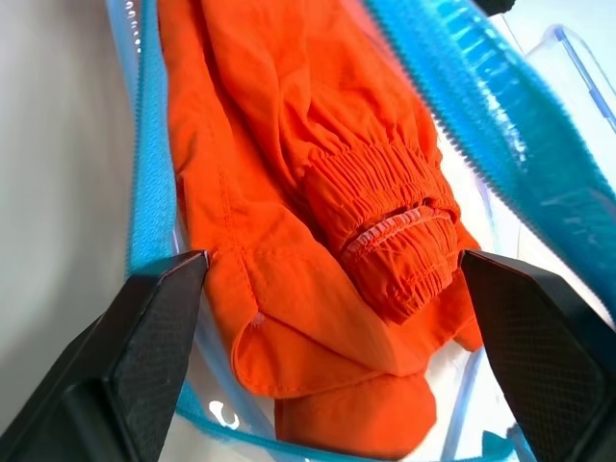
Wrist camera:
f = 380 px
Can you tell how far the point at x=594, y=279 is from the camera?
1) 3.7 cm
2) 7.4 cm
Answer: 2
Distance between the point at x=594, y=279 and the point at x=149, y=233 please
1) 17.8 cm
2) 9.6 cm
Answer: 2
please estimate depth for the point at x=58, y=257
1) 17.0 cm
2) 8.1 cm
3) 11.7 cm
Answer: 3
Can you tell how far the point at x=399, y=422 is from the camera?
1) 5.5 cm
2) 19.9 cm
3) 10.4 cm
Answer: 3
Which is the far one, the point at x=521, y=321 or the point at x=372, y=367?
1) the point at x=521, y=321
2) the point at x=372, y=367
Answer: 2
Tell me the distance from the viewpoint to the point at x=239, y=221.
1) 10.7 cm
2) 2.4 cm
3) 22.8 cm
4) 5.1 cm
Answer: 1
